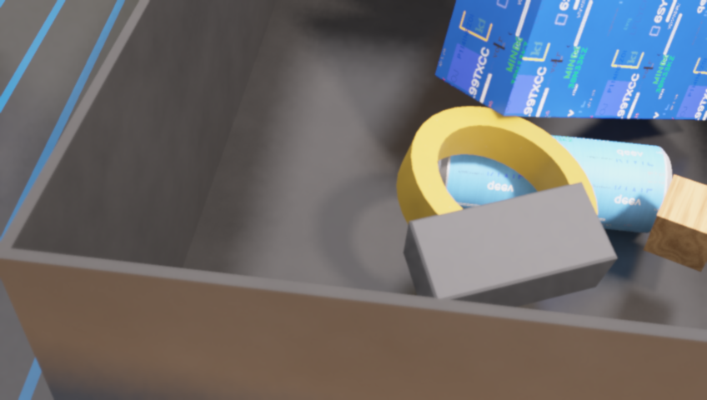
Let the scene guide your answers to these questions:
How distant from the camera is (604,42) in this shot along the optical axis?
458mm

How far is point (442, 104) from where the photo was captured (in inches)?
22.98

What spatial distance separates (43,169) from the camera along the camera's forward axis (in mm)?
283

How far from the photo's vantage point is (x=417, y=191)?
399mm

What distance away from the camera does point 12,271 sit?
258 mm

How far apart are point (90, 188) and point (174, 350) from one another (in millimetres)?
80

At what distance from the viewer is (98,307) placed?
267 millimetres

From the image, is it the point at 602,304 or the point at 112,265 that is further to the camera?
the point at 602,304

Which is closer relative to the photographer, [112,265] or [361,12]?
[112,265]

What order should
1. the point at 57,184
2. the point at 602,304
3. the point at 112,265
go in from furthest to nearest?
the point at 602,304 → the point at 57,184 → the point at 112,265

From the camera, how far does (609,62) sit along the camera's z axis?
1.539 feet

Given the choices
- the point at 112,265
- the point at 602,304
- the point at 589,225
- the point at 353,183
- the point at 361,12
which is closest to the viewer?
the point at 112,265

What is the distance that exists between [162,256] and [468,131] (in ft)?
0.583

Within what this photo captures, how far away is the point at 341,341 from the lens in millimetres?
264

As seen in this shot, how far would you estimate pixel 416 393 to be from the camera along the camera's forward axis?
28.1cm

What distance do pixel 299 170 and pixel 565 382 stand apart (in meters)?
0.296

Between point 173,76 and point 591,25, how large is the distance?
0.229 meters

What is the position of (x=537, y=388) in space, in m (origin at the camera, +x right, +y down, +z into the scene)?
(0.062, 0.063, 0.270)

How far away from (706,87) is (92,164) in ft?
1.334

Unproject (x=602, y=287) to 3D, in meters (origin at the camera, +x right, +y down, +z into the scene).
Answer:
(0.145, 0.051, 0.469)

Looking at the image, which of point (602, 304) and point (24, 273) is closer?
point (24, 273)

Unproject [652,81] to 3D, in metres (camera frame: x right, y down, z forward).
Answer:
(0.186, -0.074, 0.500)

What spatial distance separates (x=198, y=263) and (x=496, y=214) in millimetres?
196
